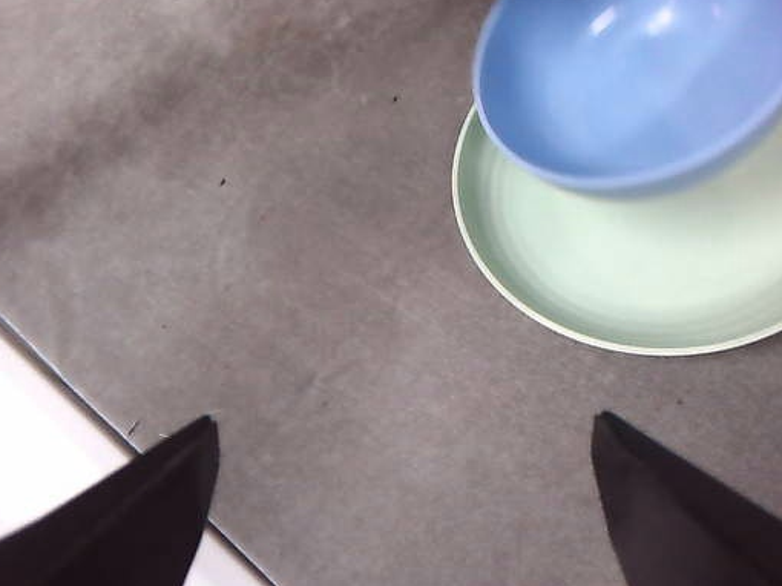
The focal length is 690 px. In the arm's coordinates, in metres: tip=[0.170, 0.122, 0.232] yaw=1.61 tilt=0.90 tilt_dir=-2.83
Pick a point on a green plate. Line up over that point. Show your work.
Green plate: pixel (707, 266)
Where the gripper would land: (561, 556)
Error right in the image ≈ 0.082 m
Error up in the image ≈ 0.125 m
Image right, in the arm's axes = (cos(yaw), sin(yaw)) = (cos(1.61), sin(1.61)) = (-0.039, 0.999)
Image up, in the arm's axes = (-sin(yaw), cos(yaw)) = (-0.999, -0.039)
Move = error right × image right + error up × image up = 0.082 × (-0.039, 0.999) + 0.125 × (-0.999, -0.039) = (-0.128, 0.077) m
New position = tip + move = (0.170, 0.122) + (-0.128, 0.077) = (0.042, 0.199) m
Length of the move = √((-0.128)² + 0.077²) = 0.149 m
Lined up before moving (within 0.02 m)? 0.149 ≥ 0.02, so no
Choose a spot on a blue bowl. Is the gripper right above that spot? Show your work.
Blue bowl: pixel (629, 85)
Where the gripper would land: (561, 556)
Error right in the image ≈ 0.059 m
Error up in the image ≈ 0.198 m
Image right, in the arm's axes = (cos(yaw), sin(yaw)) = (cos(1.61), sin(1.61)) = (-0.039, 0.999)
Image up, in the arm's axes = (-sin(yaw), cos(yaw)) = (-0.999, -0.039)
Move = error right × image right + error up × image up = 0.059 × (-0.039, 0.999) + 0.198 × (-0.999, -0.039) = (-0.200, 0.051) m
New position = tip + move = (0.170, 0.122) + (-0.200, 0.051) = (-0.030, 0.173) m
Length of the move = √((-0.200)² + 0.051²) = 0.206 m
Lined up (within 0.02 m)? 0.206 ≥ 0.02, so no
